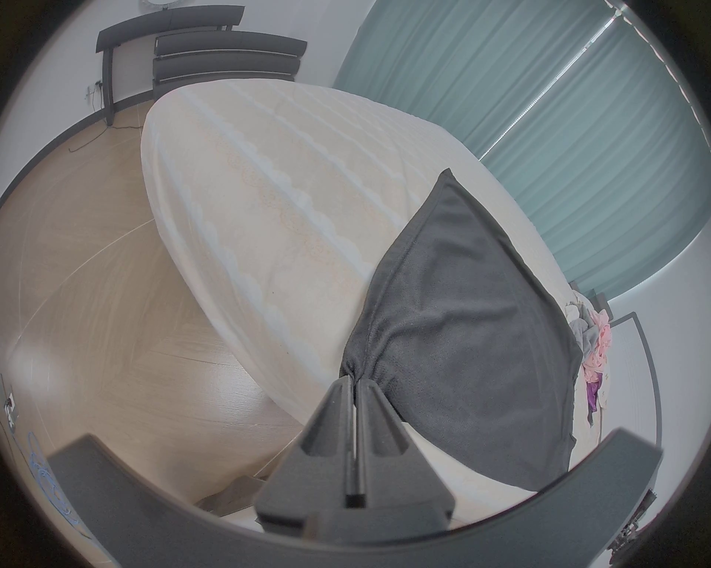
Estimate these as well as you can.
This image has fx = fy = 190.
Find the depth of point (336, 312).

~12 cm

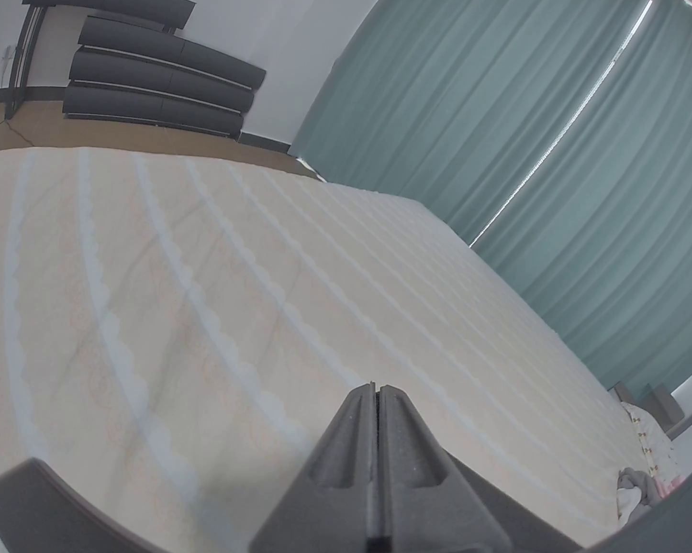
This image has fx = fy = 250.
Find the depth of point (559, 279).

~103 cm

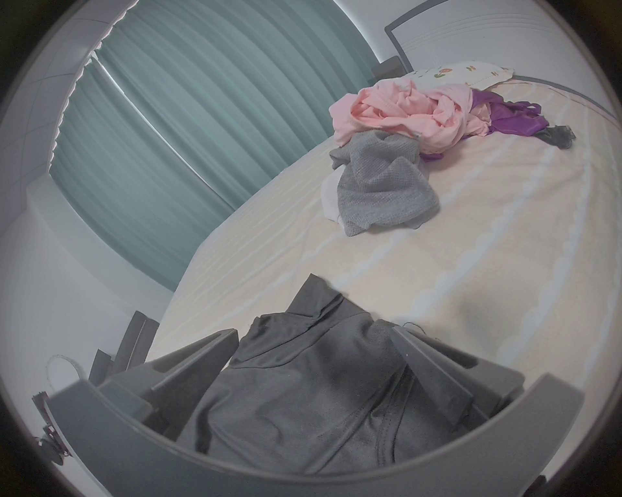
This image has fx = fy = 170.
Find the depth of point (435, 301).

~12 cm

